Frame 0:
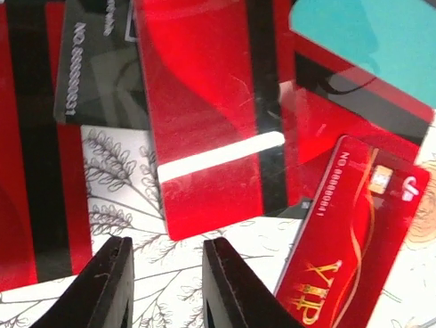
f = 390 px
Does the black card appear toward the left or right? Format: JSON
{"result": "left"}

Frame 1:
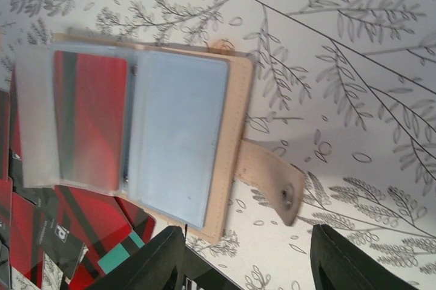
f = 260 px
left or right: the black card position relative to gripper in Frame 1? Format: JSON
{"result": "left"}

